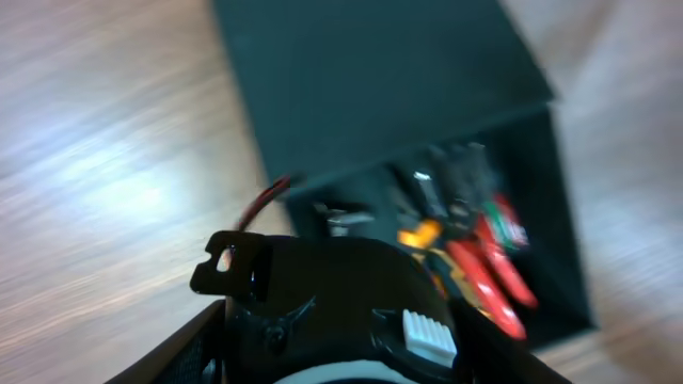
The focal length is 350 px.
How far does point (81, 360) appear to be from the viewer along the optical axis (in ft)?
1.016

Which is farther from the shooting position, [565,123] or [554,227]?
[565,123]

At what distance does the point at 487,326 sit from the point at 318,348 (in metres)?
0.037

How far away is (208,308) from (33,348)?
34.5 cm

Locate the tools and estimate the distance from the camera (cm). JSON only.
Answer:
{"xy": [480, 240], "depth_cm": 28.0}

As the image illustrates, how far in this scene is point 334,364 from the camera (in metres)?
0.064

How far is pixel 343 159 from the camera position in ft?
0.710

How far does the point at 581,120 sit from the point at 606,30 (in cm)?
7.7

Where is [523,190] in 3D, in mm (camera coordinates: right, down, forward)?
(149, -2, 284)

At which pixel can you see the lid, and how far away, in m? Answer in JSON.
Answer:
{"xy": [374, 85], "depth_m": 0.225}

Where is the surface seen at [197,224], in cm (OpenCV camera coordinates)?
(-12.4, 2.7, 29.7)

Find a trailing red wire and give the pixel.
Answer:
[265,203]

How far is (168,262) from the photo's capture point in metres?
0.301

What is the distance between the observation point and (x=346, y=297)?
7.3 centimetres

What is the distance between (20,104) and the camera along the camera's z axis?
269mm

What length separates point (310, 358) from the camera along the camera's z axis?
6.5cm

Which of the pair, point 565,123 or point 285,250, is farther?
point 565,123

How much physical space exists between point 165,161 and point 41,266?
0.466 feet

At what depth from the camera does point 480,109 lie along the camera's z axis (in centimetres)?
21.8
